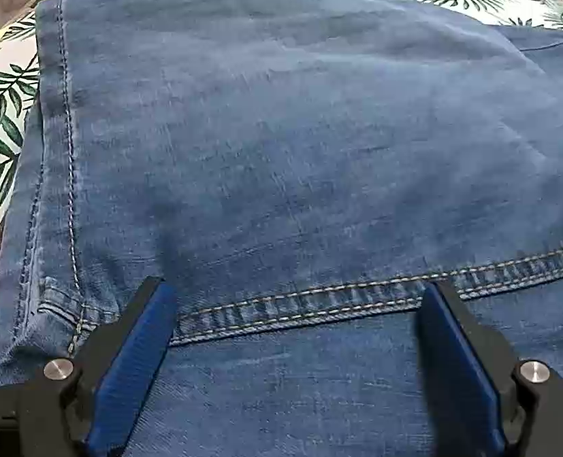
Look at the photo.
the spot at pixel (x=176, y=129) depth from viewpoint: 5.9 in
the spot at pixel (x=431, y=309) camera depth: 4.3 in
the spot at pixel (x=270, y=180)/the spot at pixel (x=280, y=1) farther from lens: the spot at pixel (x=280, y=1)
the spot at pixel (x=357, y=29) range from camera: 7.4 in
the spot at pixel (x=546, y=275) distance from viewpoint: 4.9 in
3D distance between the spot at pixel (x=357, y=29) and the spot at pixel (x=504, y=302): 5.7 in
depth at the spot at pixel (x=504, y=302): 4.7 in
